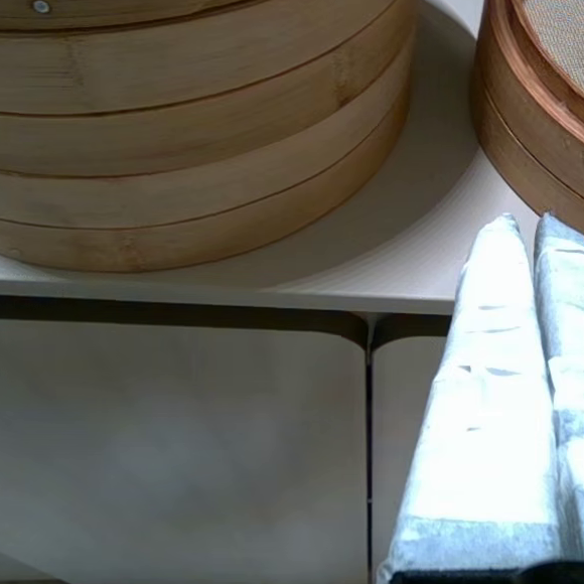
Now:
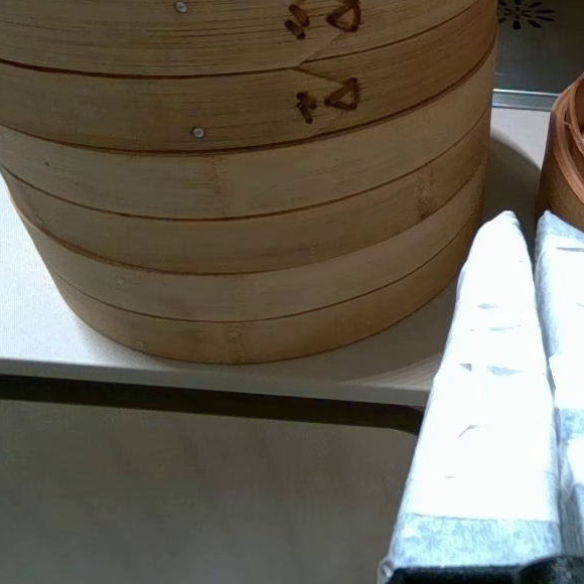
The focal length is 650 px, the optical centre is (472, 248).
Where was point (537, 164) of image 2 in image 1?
[472, 33]
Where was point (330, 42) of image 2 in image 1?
out of view
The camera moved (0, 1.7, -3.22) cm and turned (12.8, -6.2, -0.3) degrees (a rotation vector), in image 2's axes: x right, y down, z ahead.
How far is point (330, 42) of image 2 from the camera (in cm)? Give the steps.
Same point in image 1: out of view, so can't triangulate
Depth ≈ 22.2 cm
